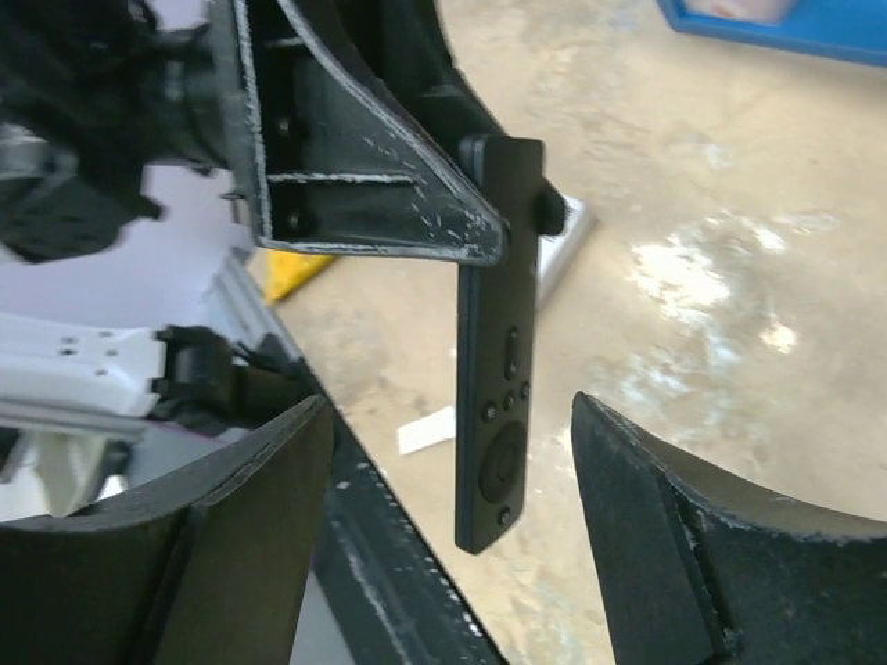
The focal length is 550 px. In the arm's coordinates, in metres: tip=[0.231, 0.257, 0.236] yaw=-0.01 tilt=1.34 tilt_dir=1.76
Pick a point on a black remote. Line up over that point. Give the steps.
Black remote: pixel (506, 165)
Spot straight below the gripper: (701, 488)
Offset right in the picture ≈ 0.020 m (as if seen from straight overhead; perspective puts the point's pixel left of the landing spot)
Offset up in the picture ≈ 0.073 m
Picture right, in the arm's axes = (cos(yaw), sin(yaw)) = (cos(-0.01), sin(-0.01)) = (1.000, -0.010)
Picture up, in the arm's axes = (-sin(yaw), cos(yaw)) = (0.010, 1.000)
Move = offset right · picture right + offset up · picture up = 0.020 · (1.000, -0.010) + 0.073 · (0.010, 1.000) = (0.021, 0.073) m
Target = tip + move = (0.231, 0.257) + (0.021, 0.073) = (0.252, 0.330) m
Distance to move = √(0.021² + 0.073²) = 0.076 m
Lined up before the move (within 0.02 m)? 0.076 ≥ 0.02, so no
